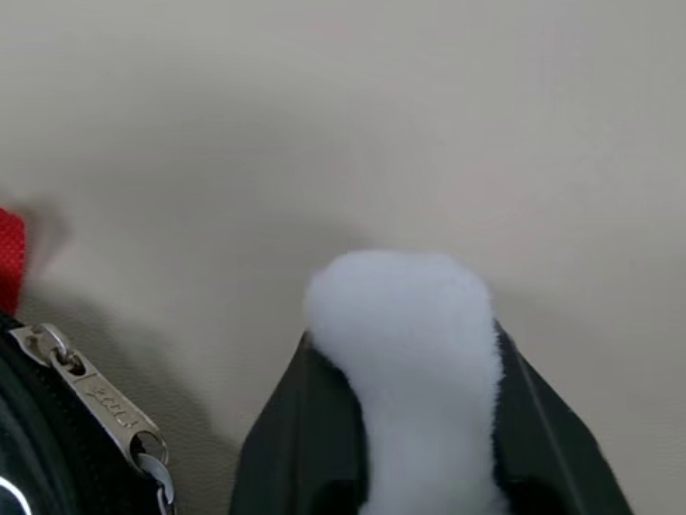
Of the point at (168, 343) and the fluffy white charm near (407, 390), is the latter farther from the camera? No
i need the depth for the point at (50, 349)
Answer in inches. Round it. 4 in
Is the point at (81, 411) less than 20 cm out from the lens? Yes
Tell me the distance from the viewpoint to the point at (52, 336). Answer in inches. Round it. 4 in
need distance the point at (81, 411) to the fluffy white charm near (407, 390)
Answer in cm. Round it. 6 cm
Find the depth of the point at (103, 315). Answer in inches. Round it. 4 in
